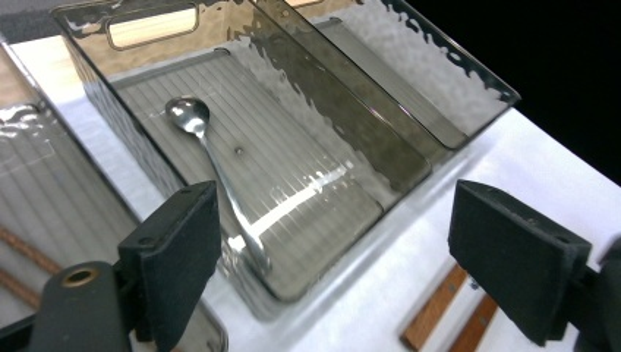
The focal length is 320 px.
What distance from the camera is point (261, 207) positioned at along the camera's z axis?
0.27 metres

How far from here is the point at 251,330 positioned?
0.22 metres

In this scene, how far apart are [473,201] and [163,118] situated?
0.903ft

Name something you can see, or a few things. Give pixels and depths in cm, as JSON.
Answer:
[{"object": "spoon", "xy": [191, 116], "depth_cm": 29.2}, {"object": "knife handles", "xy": [441, 311], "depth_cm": 24.9}]

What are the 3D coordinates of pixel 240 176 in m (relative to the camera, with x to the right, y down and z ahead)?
(-0.060, 0.000, 0.277)

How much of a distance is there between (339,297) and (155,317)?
0.20 metres

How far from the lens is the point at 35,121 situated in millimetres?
254

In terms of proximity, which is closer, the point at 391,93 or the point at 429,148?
the point at 429,148

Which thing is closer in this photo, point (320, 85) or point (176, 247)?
point (176, 247)

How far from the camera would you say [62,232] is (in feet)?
0.71

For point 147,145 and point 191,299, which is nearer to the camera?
point 191,299

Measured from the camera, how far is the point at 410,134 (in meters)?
0.26

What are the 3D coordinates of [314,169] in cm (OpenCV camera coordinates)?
(0.4, -0.7, 30.2)

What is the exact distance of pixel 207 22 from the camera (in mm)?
322

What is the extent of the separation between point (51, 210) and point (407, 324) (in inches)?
10.85

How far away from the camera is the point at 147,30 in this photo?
0.28 metres

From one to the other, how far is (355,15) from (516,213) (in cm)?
42.6

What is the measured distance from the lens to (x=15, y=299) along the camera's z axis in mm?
190
